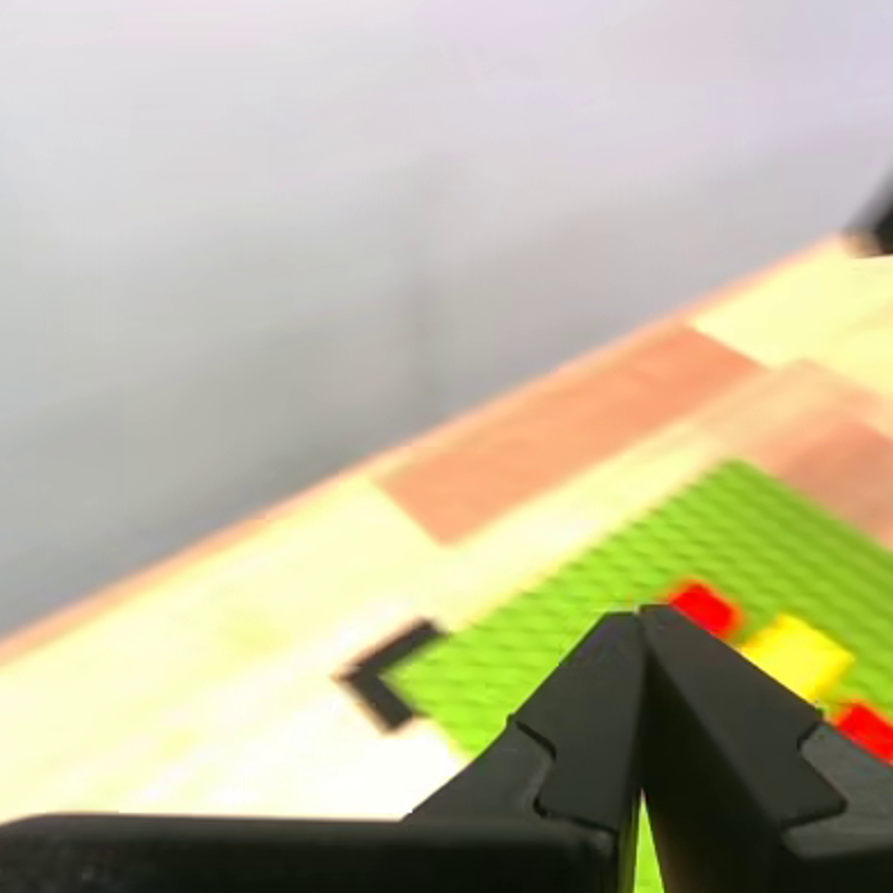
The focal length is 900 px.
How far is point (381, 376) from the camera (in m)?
1.180
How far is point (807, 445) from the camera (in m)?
0.570
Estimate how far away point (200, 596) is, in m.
0.463
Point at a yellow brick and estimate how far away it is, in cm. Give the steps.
Location: (791, 649)
Edge pixels: (762, 630), (835, 681)
Size in pixels = √((835 − 762)² + (681 − 630)²) = 89 px
Real size ≈ 4.1 cm
Distance from the camera = focal length × real size ÷ size in pixels = 900 × 4.1 ÷ 89 = 41.5 cm
